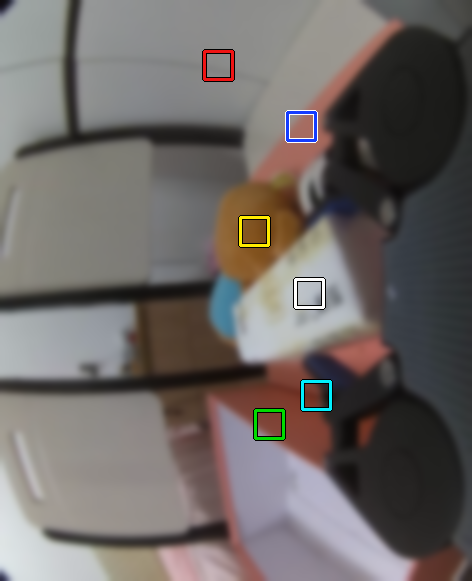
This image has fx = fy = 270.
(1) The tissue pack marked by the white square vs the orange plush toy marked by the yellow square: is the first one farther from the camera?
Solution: no
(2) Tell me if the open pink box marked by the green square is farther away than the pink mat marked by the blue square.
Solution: no
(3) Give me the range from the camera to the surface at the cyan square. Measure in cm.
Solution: about 26.7 centimetres
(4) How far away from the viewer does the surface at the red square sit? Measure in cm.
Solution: about 33.0 centimetres
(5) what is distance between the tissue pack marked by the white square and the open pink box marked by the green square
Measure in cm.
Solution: about 14.3 centimetres
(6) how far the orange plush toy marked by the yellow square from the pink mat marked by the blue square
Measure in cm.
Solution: about 14.3 centimetres
